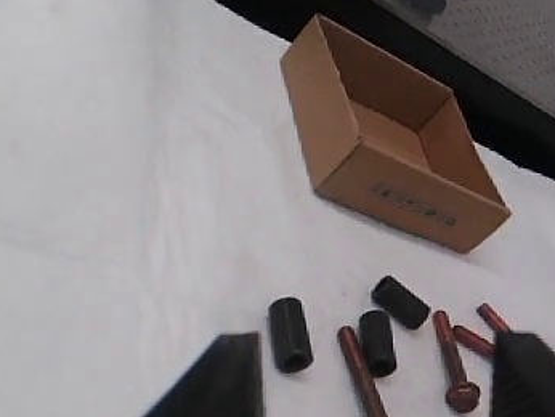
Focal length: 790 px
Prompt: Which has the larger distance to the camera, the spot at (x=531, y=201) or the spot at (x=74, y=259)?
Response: The spot at (x=531, y=201).

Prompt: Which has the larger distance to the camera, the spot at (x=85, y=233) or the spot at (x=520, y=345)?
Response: The spot at (x=85, y=233).

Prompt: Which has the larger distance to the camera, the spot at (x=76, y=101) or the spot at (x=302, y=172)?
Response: The spot at (x=302, y=172).

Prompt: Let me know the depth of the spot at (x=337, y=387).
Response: ~0.395 metres.

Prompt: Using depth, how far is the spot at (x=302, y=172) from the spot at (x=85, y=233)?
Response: ~0.181 metres.

